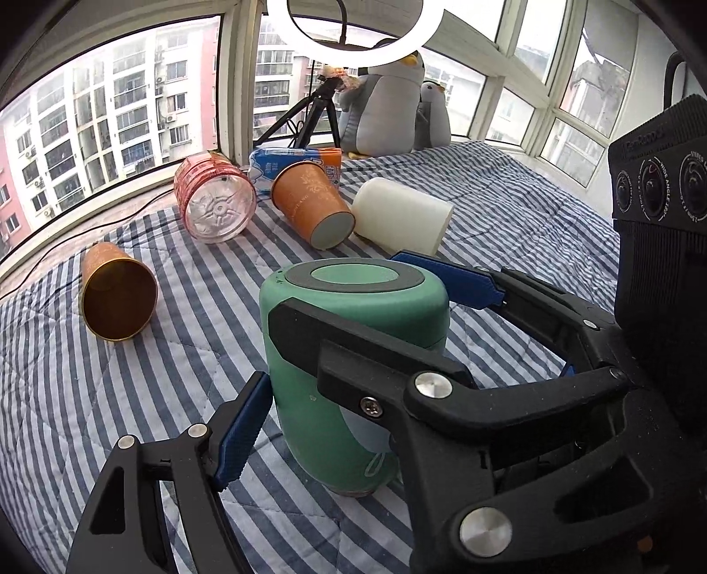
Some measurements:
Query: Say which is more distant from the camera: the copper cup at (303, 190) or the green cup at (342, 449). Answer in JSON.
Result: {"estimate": "copper cup"}
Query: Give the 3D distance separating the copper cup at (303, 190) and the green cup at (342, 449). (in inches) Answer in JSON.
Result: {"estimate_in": 9.5}
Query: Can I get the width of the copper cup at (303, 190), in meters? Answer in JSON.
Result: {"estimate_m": 0.058}
